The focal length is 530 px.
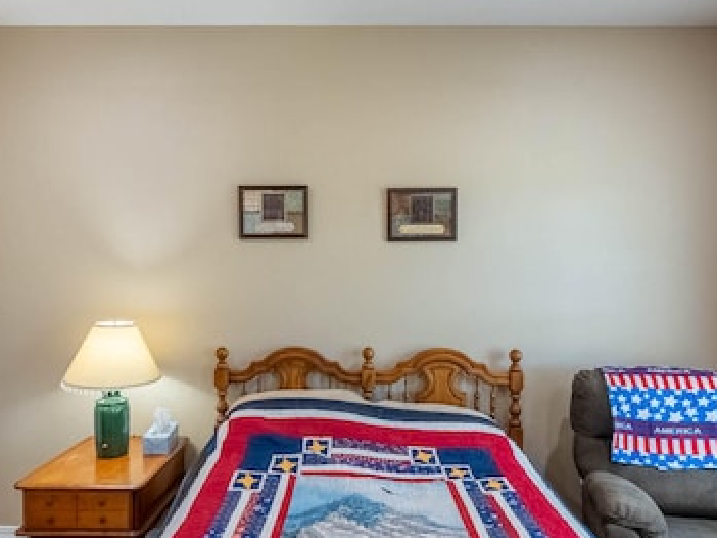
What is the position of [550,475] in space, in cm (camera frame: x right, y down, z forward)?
(104, 112, 284)

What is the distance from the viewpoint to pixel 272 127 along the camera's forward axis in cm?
286

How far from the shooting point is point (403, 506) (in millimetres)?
1867

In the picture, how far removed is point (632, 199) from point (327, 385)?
1917mm

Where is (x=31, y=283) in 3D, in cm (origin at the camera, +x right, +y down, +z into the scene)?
(-177, 8, 286)

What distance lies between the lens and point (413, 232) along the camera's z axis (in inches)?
111

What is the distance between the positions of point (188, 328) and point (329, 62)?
1614 millimetres

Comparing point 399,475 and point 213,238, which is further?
point 213,238

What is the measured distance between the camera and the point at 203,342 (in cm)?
285

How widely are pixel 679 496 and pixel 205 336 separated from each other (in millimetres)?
2394

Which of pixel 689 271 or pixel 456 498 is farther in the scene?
pixel 689 271

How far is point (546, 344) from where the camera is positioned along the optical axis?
2.84 meters

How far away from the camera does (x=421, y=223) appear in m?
2.83

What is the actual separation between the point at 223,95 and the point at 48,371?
5.80ft

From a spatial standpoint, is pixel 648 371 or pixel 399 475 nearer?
pixel 399 475

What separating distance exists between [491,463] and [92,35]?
9.62ft

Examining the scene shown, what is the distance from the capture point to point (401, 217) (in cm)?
283

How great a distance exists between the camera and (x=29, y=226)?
286 centimetres

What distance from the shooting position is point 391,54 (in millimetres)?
2841

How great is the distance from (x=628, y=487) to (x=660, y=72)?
2.13 metres

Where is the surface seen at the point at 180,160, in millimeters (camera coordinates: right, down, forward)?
(-954, -578, 2851)
